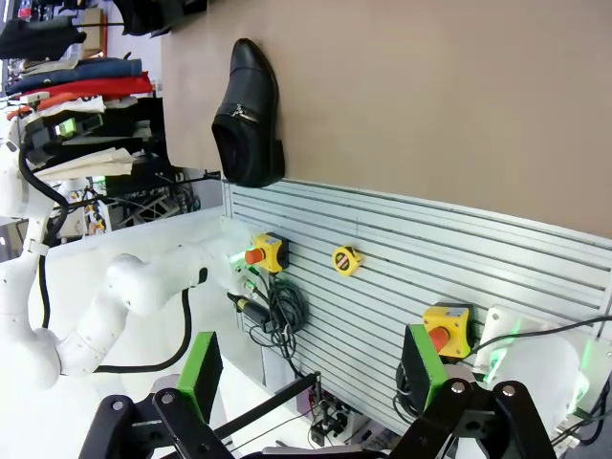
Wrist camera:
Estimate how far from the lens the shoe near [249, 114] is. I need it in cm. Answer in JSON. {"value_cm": 53.0}
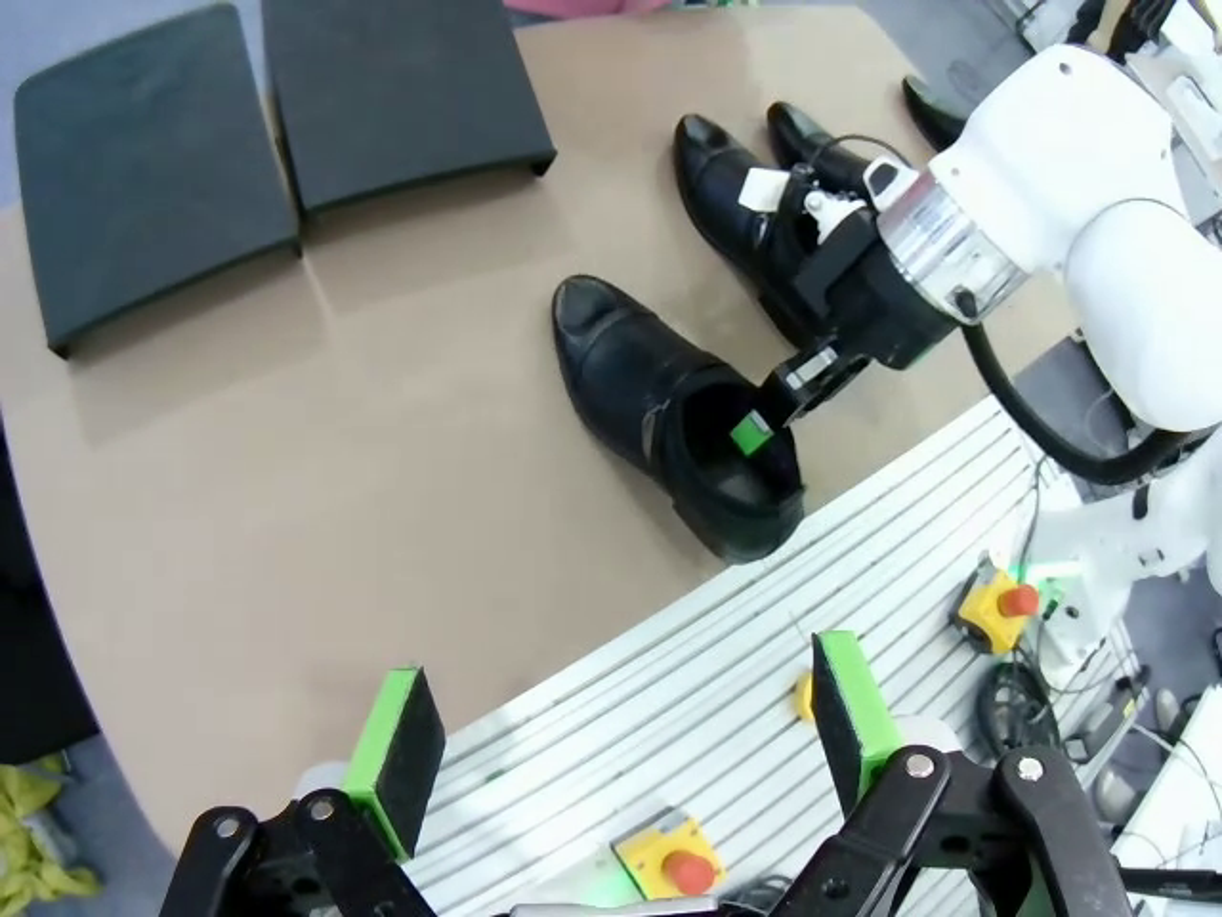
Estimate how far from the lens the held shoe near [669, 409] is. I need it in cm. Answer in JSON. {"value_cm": 45.8}
